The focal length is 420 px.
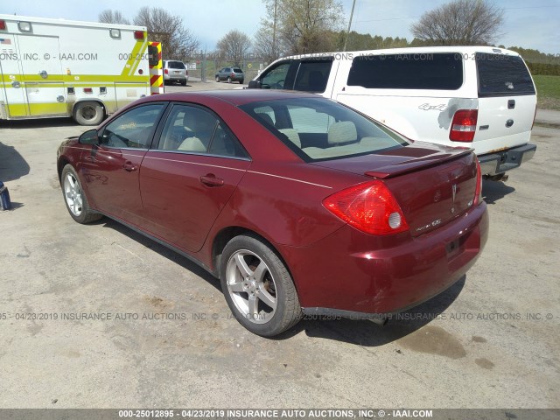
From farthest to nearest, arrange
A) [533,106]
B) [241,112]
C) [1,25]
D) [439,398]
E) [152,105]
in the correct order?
[1,25] > [533,106] > [152,105] > [241,112] > [439,398]

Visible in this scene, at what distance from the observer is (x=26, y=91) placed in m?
11.0

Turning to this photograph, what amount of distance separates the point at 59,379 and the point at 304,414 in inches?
57.6

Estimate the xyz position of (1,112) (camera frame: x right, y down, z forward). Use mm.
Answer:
(-7168, -2509, 10859)

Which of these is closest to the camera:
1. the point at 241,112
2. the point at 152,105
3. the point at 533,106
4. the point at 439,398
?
the point at 439,398

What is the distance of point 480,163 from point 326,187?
3365 mm

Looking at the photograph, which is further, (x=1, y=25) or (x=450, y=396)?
(x=1, y=25)

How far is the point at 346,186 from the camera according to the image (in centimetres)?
231

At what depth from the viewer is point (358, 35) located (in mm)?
53812

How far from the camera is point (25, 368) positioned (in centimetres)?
258

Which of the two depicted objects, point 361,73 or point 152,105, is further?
point 361,73

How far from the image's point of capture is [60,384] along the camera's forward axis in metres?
2.46

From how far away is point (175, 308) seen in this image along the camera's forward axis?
3.26 meters

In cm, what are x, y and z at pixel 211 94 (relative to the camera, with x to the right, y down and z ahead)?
(-55, -93, 340)

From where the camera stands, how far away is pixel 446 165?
267 cm

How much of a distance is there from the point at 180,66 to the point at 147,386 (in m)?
31.1

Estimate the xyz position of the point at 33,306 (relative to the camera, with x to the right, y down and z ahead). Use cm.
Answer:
(-189, 74, 324)

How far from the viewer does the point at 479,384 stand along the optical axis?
2477 millimetres

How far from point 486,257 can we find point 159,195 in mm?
3186

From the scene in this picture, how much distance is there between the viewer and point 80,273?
3.78m

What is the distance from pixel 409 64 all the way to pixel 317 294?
167 inches

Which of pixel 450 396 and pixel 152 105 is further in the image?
pixel 152 105

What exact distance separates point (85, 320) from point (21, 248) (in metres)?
1.75
